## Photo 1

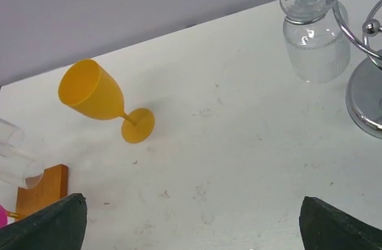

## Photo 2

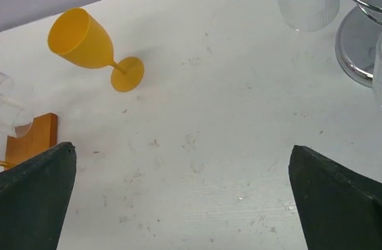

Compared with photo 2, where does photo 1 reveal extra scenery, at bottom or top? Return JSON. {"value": "top"}
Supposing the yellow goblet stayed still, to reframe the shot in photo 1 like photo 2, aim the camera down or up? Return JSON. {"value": "down"}
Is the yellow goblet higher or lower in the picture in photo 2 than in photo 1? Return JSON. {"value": "higher"}
